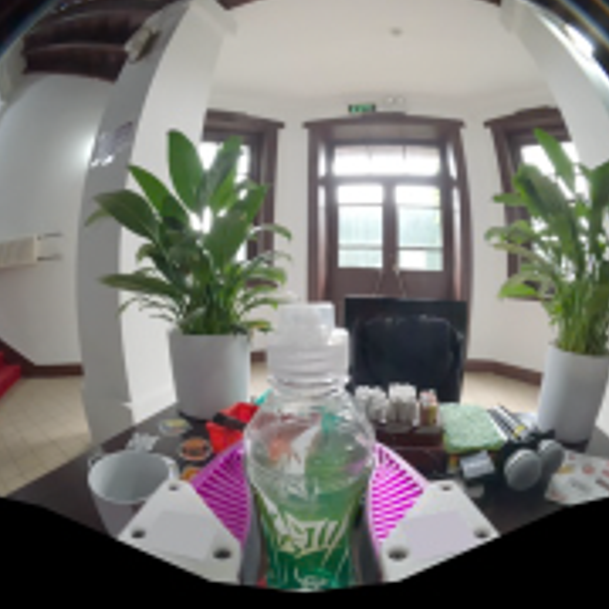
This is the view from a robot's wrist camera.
distance from the spot at <208, 326> to the white cup at <130, 475> (mm): 319
pixel of the wooden door: <387, 211>
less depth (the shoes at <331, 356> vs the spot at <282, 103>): Not found
shallower of the spot at <370, 197> and the spot at <482, 502>: spot at <482, 502>
